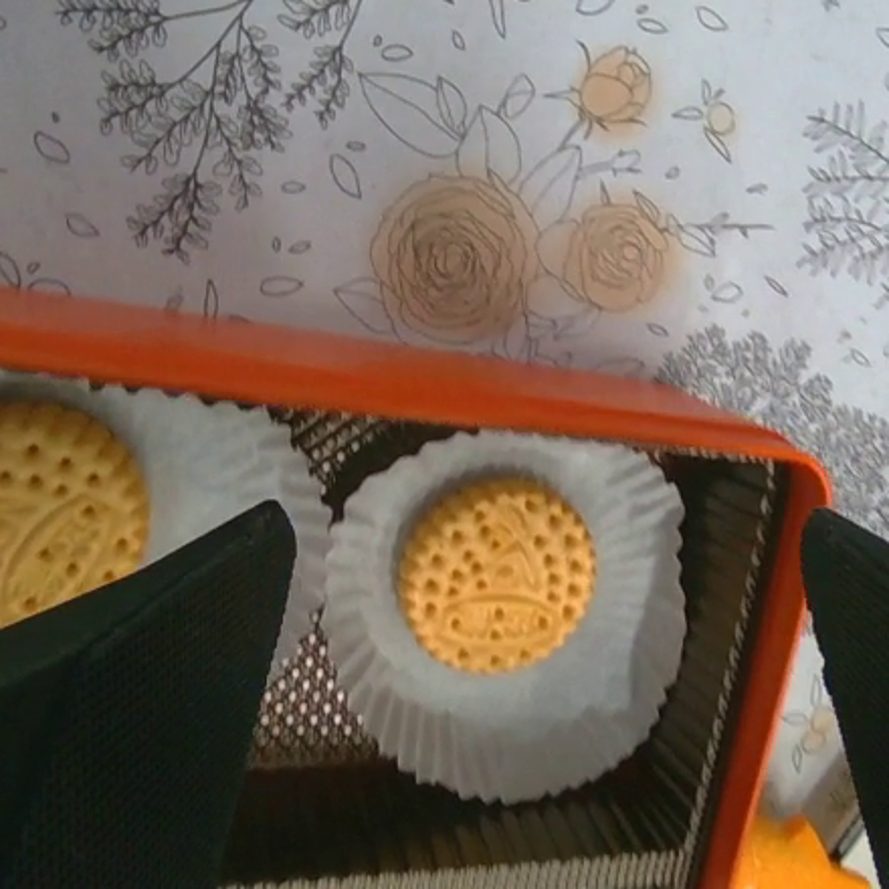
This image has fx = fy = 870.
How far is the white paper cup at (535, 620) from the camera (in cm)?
21.3
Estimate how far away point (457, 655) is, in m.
0.205
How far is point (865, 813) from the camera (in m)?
0.118
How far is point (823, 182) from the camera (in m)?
0.233
